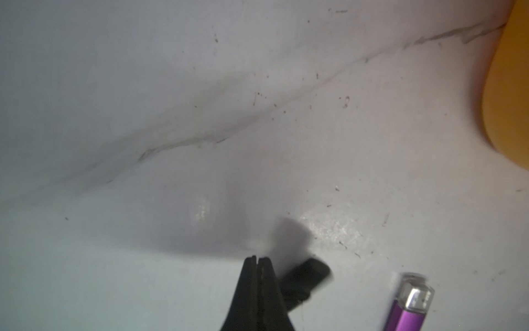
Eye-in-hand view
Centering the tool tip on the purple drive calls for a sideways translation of 9.2 centimeters to the right.
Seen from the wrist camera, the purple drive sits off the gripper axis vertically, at 3.3 centimeters down.
